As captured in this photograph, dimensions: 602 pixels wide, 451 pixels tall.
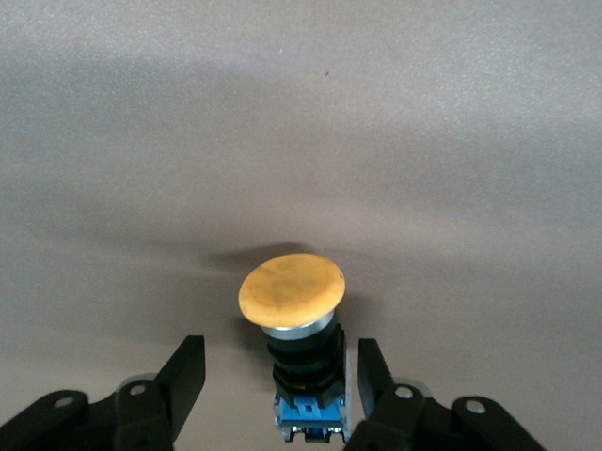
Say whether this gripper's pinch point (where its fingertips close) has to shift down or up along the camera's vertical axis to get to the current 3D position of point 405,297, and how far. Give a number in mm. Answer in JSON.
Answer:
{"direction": "up", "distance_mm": 32}

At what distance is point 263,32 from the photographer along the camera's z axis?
130 millimetres

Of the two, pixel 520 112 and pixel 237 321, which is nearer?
pixel 520 112

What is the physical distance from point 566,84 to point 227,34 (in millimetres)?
126

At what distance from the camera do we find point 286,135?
14.2 cm

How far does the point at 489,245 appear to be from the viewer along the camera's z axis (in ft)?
0.509

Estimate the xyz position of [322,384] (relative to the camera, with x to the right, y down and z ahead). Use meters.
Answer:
(0.007, 0.058, 0.135)

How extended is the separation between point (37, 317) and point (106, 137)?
0.320ft

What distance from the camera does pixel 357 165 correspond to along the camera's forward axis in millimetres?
145

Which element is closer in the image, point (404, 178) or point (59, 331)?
point (404, 178)

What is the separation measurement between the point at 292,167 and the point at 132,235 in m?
0.076

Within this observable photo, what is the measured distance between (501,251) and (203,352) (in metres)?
0.136

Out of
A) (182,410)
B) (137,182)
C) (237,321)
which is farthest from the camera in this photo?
(237,321)

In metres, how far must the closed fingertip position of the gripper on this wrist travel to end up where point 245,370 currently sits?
0.026

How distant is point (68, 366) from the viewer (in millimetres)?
183

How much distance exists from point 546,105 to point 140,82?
15.3cm

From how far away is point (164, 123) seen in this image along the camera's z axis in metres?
0.141

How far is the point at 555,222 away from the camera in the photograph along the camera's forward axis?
151 mm

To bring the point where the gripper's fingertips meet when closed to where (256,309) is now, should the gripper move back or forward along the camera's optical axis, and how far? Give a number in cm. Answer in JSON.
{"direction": "back", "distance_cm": 4.1}

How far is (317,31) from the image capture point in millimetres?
129

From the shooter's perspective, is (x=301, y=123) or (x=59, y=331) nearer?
(x=301, y=123)

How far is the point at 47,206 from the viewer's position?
15.4 cm

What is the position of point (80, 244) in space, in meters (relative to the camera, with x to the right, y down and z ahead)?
(-0.099, 0.007, 0.160)

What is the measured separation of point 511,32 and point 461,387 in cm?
15.8

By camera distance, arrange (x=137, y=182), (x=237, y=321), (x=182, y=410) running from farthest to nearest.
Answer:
1. (x=237, y=321)
2. (x=137, y=182)
3. (x=182, y=410)

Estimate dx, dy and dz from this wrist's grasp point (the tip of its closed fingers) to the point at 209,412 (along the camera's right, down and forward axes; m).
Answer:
(-0.040, 0.035, 0.027)

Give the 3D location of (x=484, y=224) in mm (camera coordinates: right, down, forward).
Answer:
(76, -2, 152)
